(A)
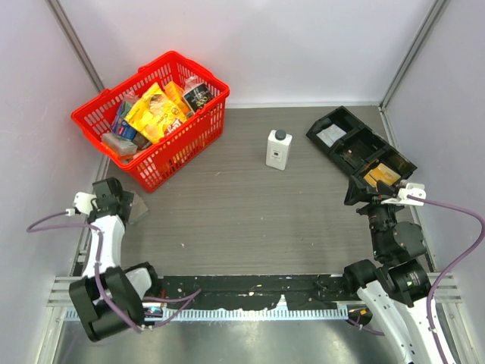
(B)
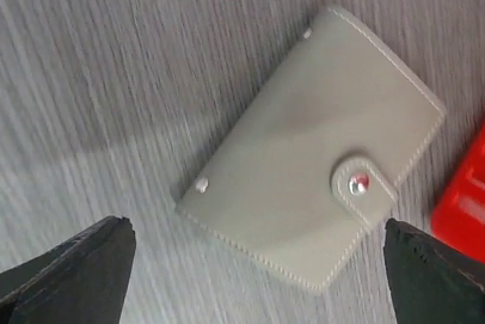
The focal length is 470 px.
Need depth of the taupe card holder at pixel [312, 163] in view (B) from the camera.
About 19.6 centimetres.
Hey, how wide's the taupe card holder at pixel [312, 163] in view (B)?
About 10.4 centimetres.
